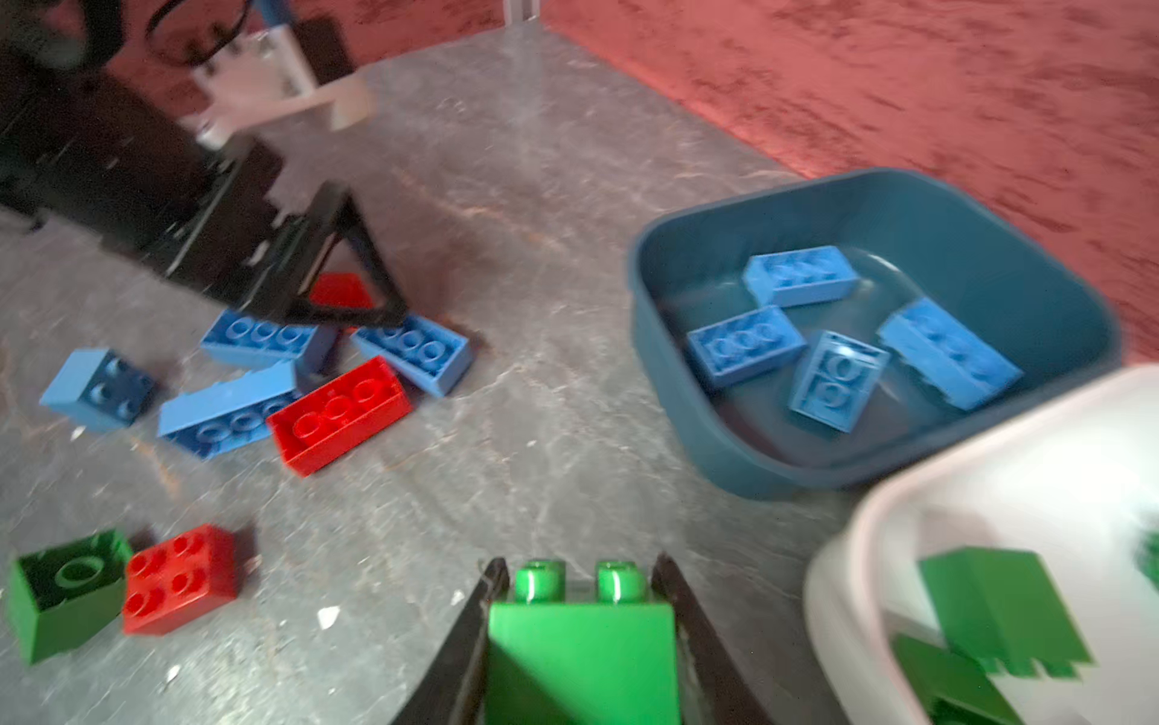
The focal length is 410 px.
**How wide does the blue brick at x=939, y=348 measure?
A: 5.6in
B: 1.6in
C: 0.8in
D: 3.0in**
B

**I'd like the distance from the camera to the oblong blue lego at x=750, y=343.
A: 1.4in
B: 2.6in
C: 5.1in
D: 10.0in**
D

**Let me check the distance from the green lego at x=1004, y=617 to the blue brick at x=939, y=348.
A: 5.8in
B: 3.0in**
A

